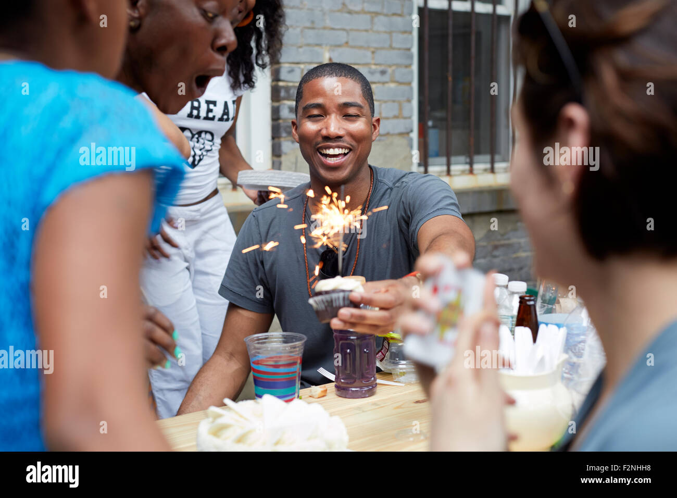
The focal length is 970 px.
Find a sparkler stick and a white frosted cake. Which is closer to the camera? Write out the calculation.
Sparkler stick: at (341, 236), depth ≈ 174.9 cm
White frosted cake: at (271, 427), depth ≈ 117.1 cm
Depths: 117.1 < 174.9
Answer: white frosted cake
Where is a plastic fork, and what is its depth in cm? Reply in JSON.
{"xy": [334, 378], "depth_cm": 156.0}
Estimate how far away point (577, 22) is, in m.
0.923
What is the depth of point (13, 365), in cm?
88.9
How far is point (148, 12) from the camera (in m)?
1.173
